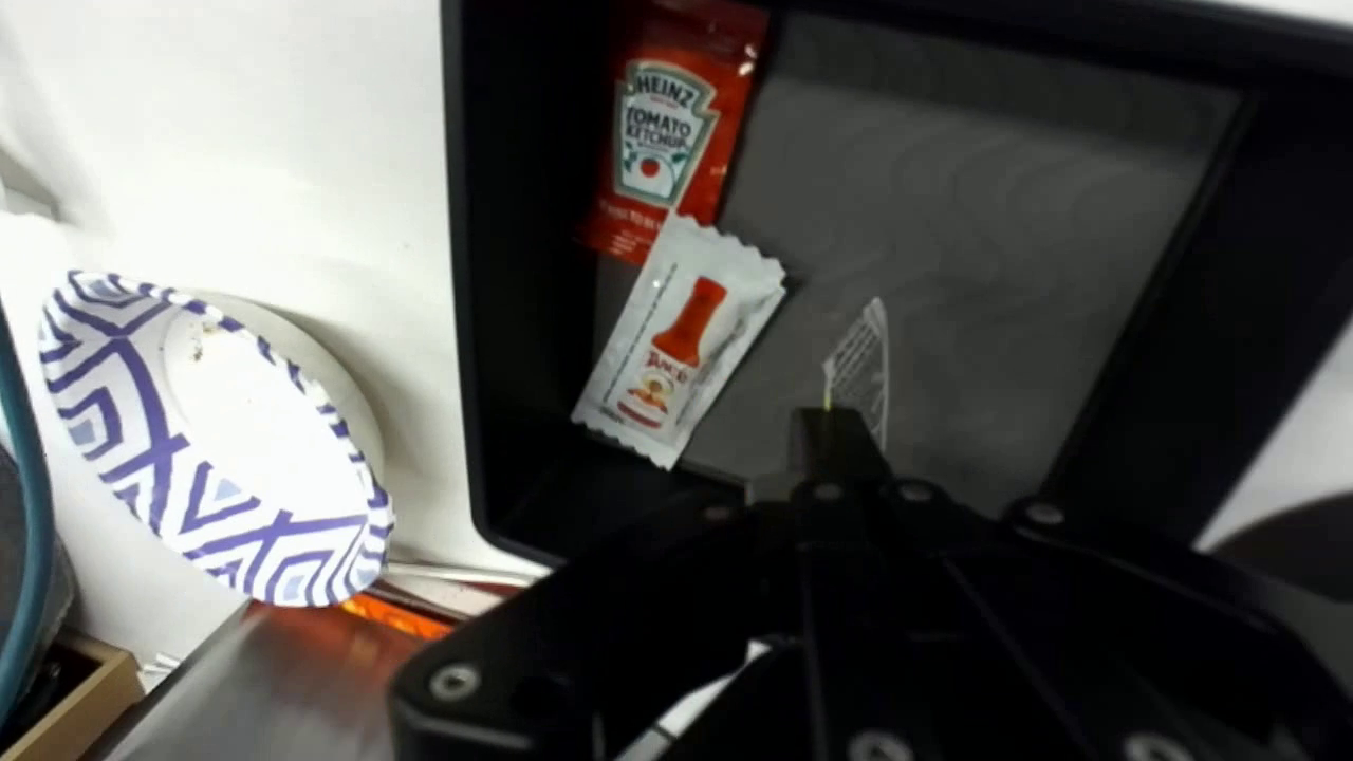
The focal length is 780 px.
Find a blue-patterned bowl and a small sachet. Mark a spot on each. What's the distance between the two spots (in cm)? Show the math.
Blue-patterned bowl: at (217, 440), depth ≈ 33.2 cm
Small sachet: at (860, 371), depth ≈ 21.5 cm
Difference in the image plane ≈ 25.0 cm
Depth difference = 33.2 - 21.5 = 11.7 cm
Total distance = √(difference in the image plane² + depth difference²) = √(25.0² + 11.7²) = 27.6 cm
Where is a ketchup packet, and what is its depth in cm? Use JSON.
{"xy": [662, 138], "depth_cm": 19.0}
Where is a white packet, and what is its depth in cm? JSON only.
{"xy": [677, 345], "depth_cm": 21.9}
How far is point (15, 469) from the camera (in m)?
0.41
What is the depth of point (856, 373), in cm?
21.5
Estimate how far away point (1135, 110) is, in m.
0.17
